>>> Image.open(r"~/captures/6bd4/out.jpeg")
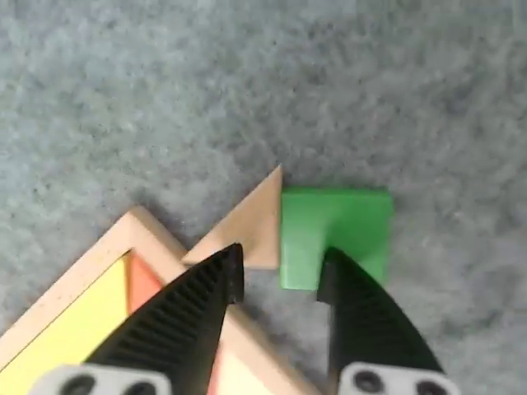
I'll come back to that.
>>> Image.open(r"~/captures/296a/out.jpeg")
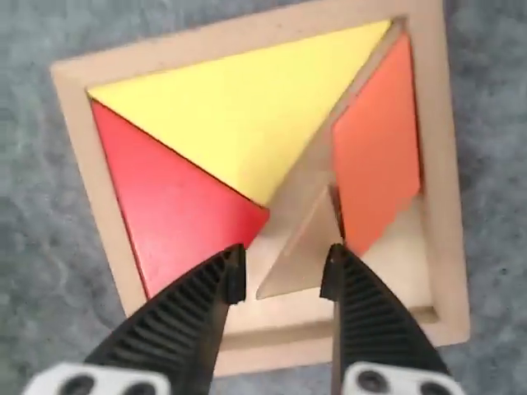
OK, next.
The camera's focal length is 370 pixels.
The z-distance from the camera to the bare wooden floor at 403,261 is 0.13 metres.
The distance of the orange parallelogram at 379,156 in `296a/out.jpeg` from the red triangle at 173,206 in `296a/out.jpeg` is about 0.07 metres.
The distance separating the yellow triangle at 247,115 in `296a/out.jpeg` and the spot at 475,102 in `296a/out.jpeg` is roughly 0.07 metres.
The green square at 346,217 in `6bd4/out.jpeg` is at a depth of 0.12 metres.
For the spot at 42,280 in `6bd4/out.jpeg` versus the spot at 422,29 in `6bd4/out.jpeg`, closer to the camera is the spot at 422,29 in `6bd4/out.jpeg`.
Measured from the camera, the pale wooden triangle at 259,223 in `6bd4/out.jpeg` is 0.13 metres away.
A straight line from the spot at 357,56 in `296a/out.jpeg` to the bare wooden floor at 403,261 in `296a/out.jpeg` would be 0.07 metres long.
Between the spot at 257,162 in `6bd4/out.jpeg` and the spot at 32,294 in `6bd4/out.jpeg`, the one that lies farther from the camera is the spot at 32,294 in `6bd4/out.jpeg`.
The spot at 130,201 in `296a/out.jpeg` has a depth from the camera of 0.13 metres.
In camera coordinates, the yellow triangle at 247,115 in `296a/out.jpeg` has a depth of 0.12 metres.
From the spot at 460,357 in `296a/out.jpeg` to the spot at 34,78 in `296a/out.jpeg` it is 0.18 metres.
